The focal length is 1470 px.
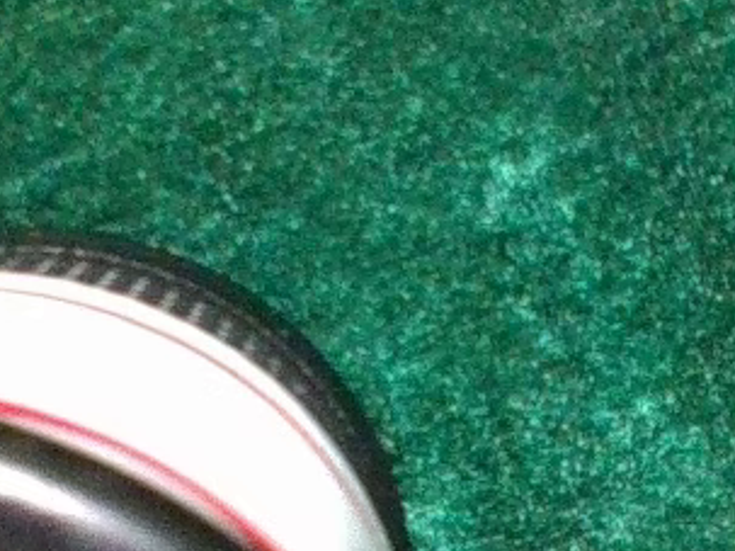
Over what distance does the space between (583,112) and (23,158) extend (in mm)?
63

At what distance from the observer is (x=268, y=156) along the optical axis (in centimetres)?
16.7

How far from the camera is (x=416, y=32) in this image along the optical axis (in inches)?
6.52

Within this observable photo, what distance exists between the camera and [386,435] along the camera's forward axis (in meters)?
0.170

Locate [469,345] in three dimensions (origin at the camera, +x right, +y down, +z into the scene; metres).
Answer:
(0.012, 0.008, 0.169)

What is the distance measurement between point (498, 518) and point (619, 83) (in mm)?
52

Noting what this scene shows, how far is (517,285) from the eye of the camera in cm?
16.8

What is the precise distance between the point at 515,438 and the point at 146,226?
49 mm

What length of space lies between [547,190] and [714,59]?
23 mm

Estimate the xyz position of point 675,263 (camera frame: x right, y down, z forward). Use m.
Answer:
(0.035, -0.001, 0.167)

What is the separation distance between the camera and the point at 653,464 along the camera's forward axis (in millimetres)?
170

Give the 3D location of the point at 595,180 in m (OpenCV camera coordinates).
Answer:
(0.026, -0.011, 0.167)

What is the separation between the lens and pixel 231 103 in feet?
0.547

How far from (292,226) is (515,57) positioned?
0.031m

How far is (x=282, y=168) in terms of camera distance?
0.167 metres

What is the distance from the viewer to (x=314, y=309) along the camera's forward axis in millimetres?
169

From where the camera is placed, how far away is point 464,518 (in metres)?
0.171
